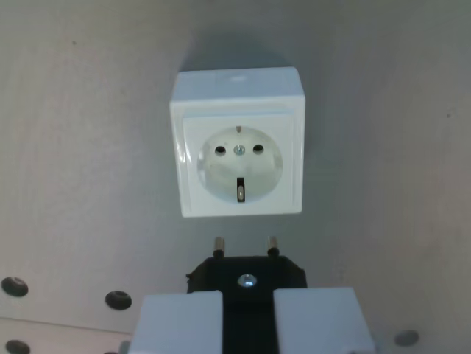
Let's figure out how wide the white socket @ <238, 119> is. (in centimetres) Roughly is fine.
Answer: 6 cm
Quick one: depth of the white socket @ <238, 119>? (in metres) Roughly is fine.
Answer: 0.20 m
